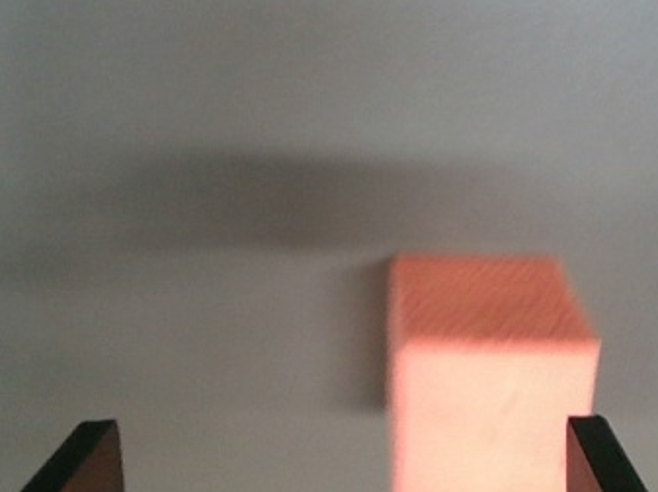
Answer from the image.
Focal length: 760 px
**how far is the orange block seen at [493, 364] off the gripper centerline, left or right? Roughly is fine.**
Approximately 4 cm to the right.

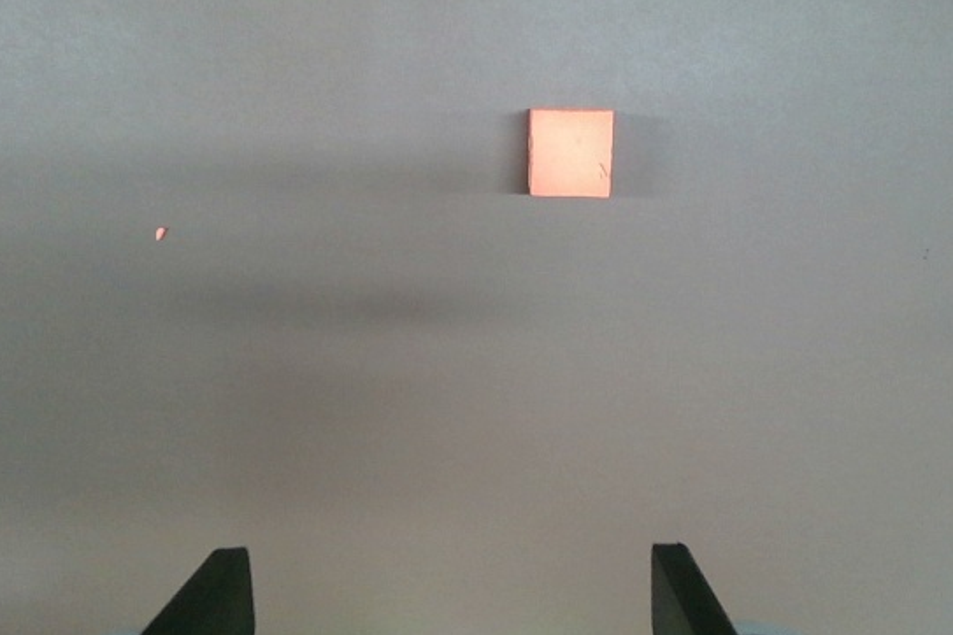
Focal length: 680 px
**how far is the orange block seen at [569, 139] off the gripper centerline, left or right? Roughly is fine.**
Approximately 7 cm to the right.

